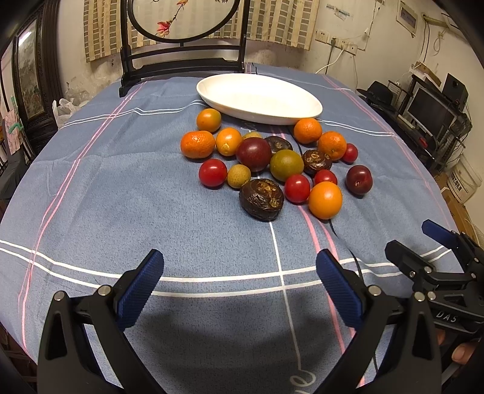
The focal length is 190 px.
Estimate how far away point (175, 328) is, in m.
0.110
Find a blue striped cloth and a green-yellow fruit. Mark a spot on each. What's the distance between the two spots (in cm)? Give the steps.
Blue striped cloth: pixel (121, 197), depth ~ 18.0 cm
Green-yellow fruit: pixel (286, 164), depth ~ 19.4 cm
Difference across the image ~ 18.8 cm
Depth difference = 19.4 - 18.0 = 1.4 cm
Total distance = sqrt(difference across the image**2 + depth difference**2) = sqrt(18.8**2 + 1.4**2) = 18.9 cm
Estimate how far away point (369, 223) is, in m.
0.184
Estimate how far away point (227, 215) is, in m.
0.179
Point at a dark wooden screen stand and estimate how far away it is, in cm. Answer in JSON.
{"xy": [181, 61], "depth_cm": 40.1}
